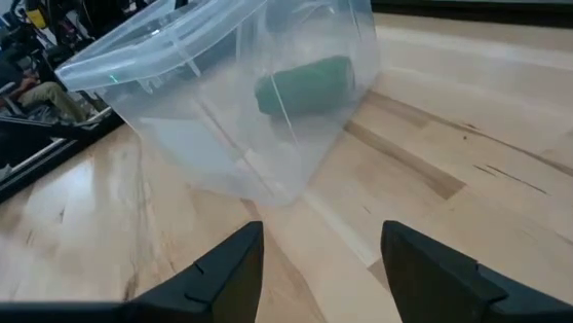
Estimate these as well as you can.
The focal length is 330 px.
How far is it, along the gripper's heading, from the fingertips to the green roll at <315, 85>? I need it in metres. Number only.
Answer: 0.183
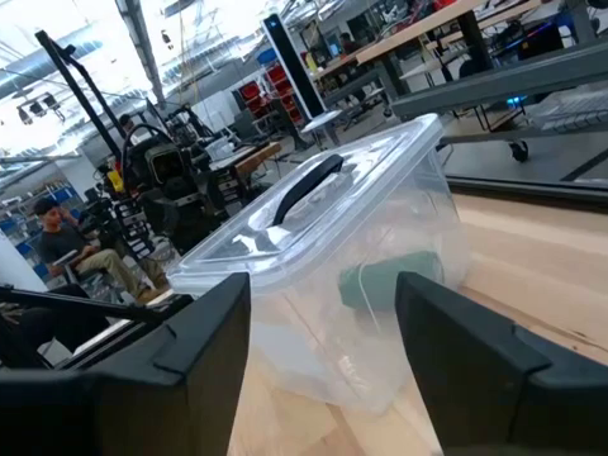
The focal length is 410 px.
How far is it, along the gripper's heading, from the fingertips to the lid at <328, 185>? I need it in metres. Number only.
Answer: 0.271
